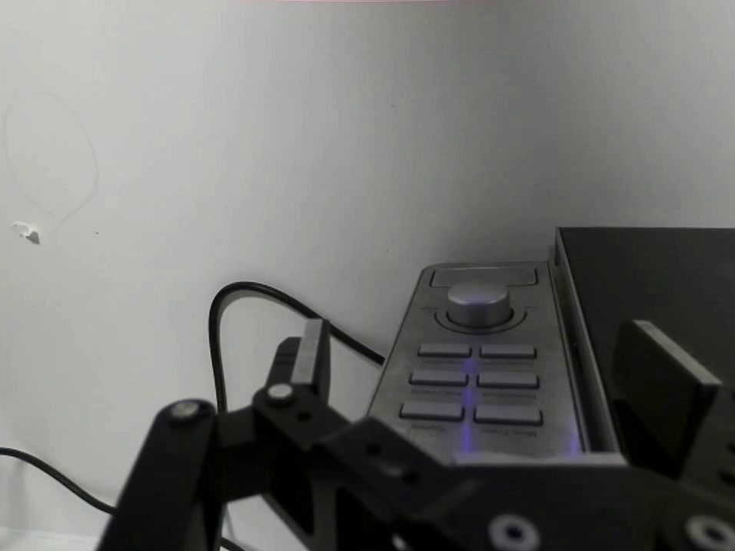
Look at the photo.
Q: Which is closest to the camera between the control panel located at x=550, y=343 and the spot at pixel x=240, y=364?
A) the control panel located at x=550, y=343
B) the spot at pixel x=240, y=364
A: A) the control panel located at x=550, y=343
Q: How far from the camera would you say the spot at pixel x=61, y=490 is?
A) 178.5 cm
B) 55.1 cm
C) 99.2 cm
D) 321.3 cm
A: B) 55.1 cm
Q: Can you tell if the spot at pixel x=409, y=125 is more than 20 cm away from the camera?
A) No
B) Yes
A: B) Yes
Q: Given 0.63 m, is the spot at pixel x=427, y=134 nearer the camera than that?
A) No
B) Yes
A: B) Yes
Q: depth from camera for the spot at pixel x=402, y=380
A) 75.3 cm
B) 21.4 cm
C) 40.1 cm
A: B) 21.4 cm
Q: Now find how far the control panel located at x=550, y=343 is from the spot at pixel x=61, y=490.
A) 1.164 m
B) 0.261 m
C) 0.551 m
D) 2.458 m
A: C) 0.551 m
